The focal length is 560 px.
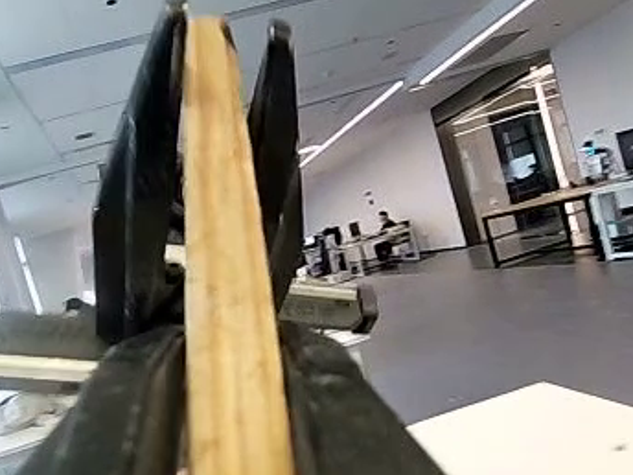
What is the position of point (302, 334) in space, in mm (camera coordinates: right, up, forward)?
(-2, -16, 88)

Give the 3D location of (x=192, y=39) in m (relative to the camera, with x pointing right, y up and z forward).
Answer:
(-0.026, 0.042, 0.118)

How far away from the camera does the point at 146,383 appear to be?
2.80 inches

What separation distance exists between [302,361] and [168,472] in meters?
0.024

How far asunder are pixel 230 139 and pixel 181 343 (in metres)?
0.042

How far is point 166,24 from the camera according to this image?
4.38 inches

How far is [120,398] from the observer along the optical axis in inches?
2.71

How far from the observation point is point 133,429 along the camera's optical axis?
0.211 ft

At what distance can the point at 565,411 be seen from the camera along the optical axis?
2.307 feet

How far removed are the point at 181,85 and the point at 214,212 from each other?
0.033 metres

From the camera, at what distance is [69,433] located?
0.065m

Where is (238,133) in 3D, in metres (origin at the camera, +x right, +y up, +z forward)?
(-0.015, 0.020, 0.109)

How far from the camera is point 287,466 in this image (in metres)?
0.069

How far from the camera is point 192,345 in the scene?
3.12 inches

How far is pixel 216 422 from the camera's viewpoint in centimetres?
7.2
